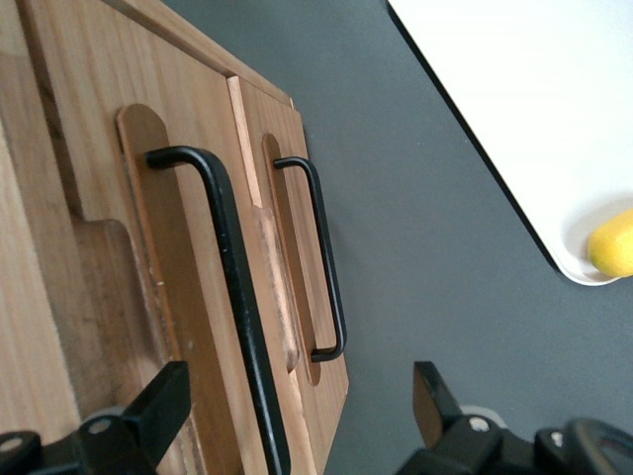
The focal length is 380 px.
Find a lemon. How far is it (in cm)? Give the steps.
Pixel: (609, 249)
Edge pixels: (610, 221), (610, 275)
Span in pixels = 275 - 221 = 54 px
True span ≈ 4.9 cm
Distance from the camera = focal length · true span / span in pixels = 380 · 4.9 / 54 = 34.5 cm
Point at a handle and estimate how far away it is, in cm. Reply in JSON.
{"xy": [219, 188], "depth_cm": 15.6}
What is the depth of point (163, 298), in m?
0.158
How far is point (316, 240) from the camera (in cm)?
37.7
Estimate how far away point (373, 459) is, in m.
0.468
